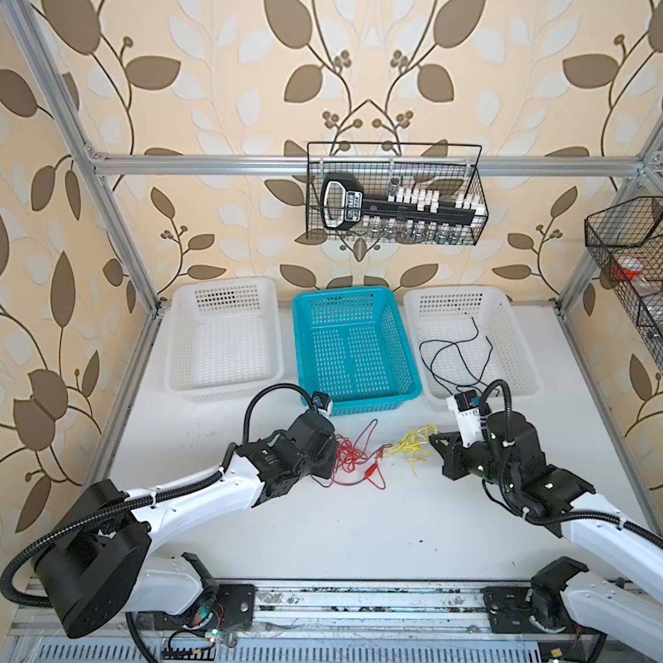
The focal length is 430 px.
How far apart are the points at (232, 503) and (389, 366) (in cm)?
61.0
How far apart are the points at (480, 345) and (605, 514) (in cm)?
63.6
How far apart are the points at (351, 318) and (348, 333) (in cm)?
4.3
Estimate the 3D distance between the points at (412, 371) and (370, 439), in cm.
17.8
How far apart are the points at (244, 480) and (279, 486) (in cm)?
6.5
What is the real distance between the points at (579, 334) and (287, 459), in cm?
96.6
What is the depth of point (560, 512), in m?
0.566
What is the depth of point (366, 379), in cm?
106.6
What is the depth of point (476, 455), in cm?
71.1
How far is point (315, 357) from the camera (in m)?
1.109
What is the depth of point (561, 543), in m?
0.576
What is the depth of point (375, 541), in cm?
82.9
